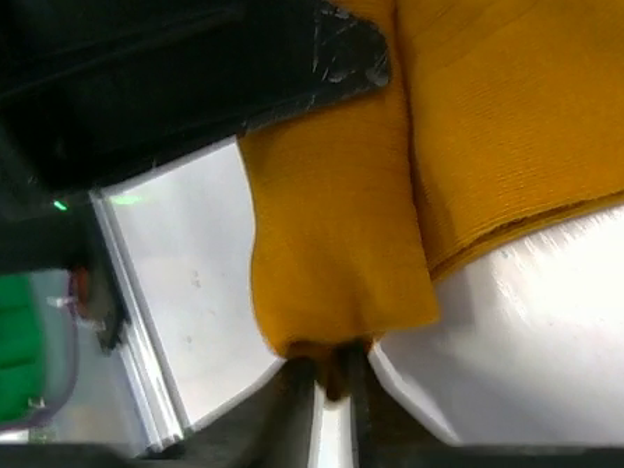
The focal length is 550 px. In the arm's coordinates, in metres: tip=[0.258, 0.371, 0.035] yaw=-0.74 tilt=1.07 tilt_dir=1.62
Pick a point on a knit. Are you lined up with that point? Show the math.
Knit: at (568, 83)
Going straight down, the gripper lands at: (332, 350)
Error right in the picture ≈ 0.054 m
Error up in the picture ≈ 0.064 m
Picture right, in the arm's axes = (cos(yaw), sin(yaw)) = (cos(-0.74), sin(-0.74)) = (0.738, -0.674)
Picture up, in the arm's axes = (-sin(yaw), cos(yaw)) = (0.674, 0.738)
Move = error right * picture right + error up * picture up = 0.054 * (0.738, -0.674) + 0.064 * (0.674, 0.738) = (0.083, 0.011) m
New position = tip + move = (0.258, 0.371) + (0.083, 0.011) = (0.341, 0.382) m
Length of the move = sqrt(0.083^2 + 0.011^2) = 0.084 m
Lined up (within 0.02 m)? 0.084 >= 0.02, so no
